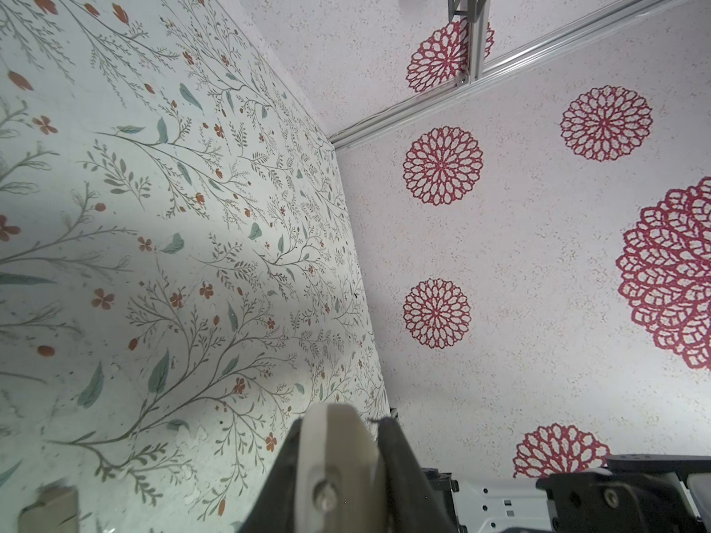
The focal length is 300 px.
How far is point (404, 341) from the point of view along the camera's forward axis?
2.668 feet

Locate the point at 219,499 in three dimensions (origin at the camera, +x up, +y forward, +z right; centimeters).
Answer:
(-18.3, 24.9, -11.5)

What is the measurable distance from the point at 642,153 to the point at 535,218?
239mm

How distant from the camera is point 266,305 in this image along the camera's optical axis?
375mm

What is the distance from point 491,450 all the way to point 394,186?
26.57 inches

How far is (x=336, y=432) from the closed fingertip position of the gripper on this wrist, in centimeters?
2.8

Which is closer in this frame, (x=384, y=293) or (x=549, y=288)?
(x=549, y=288)

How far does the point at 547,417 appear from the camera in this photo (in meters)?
0.69

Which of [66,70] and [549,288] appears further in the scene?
[549,288]

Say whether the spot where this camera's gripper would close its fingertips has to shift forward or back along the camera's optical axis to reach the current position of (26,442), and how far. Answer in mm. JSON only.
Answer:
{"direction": "forward", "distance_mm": 55}

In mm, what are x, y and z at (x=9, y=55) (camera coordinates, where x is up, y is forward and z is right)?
(128, 181, -223)

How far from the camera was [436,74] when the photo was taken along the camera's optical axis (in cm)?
77.2

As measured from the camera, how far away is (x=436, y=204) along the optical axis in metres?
0.82

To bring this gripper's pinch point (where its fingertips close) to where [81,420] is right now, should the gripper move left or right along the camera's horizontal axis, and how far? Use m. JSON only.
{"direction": "left", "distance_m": 0.160}

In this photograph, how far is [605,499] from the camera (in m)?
0.14

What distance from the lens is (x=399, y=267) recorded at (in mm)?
835

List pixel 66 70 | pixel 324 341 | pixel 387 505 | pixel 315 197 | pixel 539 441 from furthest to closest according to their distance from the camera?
pixel 539 441 > pixel 315 197 > pixel 324 341 > pixel 66 70 > pixel 387 505

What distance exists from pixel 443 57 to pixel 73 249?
0.81 meters

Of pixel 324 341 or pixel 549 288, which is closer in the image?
pixel 324 341

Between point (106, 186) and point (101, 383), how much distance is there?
5.31 inches

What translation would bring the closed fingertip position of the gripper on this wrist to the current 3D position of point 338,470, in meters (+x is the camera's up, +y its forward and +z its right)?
(0.009, -0.029, 0.001)

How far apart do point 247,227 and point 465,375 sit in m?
0.64

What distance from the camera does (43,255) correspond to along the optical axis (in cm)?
17.5

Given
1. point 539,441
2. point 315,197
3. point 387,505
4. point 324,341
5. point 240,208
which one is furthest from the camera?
point 539,441

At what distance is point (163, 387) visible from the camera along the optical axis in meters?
0.23

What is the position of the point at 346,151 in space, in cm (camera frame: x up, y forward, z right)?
(33.5, 92.0, -3.2)

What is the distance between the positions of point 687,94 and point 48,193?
3.493 ft
